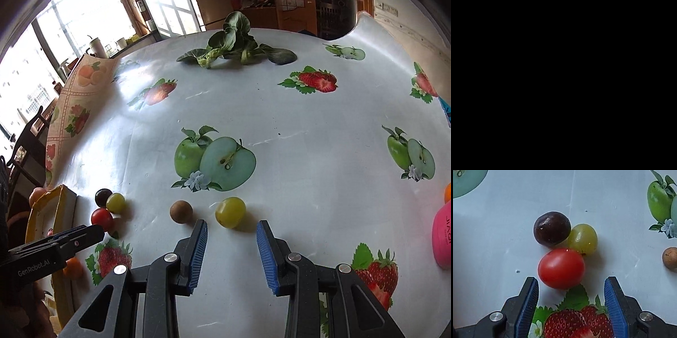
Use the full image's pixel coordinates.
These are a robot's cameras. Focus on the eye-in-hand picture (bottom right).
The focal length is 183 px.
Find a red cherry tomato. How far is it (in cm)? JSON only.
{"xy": [561, 267], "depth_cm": 11.8}
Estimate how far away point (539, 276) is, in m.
0.125
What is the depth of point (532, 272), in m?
0.136
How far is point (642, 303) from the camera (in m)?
0.149
